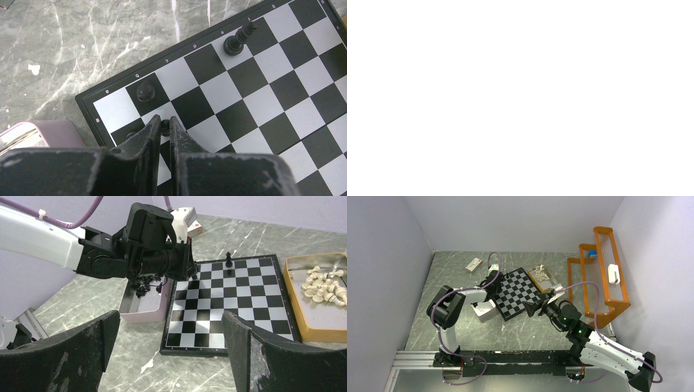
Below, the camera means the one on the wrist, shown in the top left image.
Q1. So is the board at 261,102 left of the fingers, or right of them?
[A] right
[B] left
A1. A

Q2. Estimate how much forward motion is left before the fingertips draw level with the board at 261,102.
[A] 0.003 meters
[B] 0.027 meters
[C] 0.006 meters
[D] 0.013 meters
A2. B

